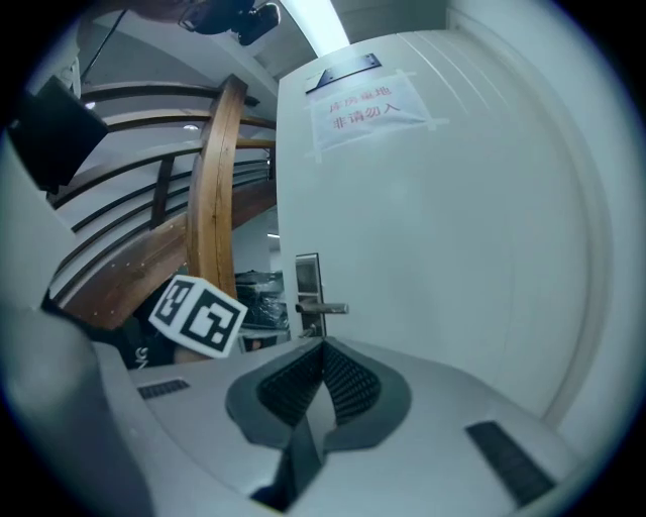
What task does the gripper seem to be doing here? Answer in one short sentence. It seems to be approaching a door handle to open or close the door.
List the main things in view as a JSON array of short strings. ["white door", "metal door handle", "paper sign with red writing", "wooden post", "curved wooden beams", "cube with black and white markers", "gripper jaws", "ceiling light"]
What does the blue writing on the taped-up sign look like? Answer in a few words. The writing is red, not blue; it's Chinese characters.
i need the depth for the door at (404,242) 28.4cm.
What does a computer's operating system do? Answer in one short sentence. It manages the computer's hardware and lets other programs run.
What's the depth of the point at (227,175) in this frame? 55.0cm.
